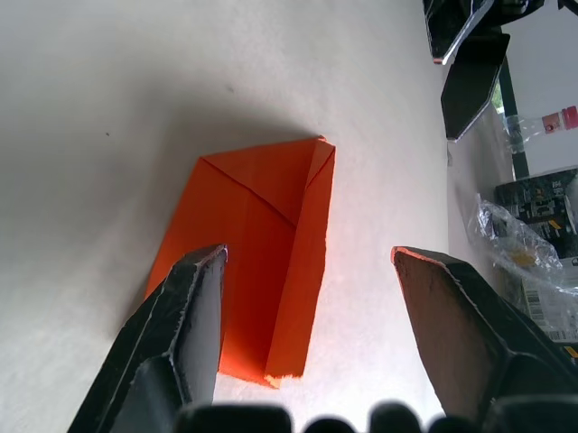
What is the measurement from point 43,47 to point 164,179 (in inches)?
2.12

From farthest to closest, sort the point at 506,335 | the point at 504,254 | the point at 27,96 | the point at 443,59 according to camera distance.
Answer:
the point at 504,254, the point at 443,59, the point at 27,96, the point at 506,335

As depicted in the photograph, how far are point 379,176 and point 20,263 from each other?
0.231 m

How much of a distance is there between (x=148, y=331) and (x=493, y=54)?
19.9 centimetres

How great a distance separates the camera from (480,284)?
0.072m

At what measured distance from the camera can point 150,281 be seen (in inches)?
4.70

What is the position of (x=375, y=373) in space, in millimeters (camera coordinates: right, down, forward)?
(51, 94, 208)

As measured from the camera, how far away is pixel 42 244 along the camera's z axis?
97 mm

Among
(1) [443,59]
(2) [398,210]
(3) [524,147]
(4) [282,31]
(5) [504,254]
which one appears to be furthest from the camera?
(3) [524,147]

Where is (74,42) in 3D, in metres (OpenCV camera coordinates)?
(-0.070, -0.056, 0.113)

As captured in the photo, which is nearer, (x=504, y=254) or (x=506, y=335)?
(x=506, y=335)

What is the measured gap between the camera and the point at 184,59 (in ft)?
0.489

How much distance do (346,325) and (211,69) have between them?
0.491 ft

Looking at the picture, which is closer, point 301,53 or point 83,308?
point 83,308

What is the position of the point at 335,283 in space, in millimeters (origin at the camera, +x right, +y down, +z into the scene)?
(26, 39, 198)

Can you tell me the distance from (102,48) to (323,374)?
0.168 meters

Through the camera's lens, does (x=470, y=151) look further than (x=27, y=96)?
Yes

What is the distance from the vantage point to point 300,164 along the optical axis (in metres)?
0.166

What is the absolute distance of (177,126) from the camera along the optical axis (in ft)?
0.459

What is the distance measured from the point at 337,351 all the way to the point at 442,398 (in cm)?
11.4

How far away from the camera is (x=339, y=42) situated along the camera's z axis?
0.879ft

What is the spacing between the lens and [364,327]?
0.691ft

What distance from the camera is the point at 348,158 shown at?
9.44 inches
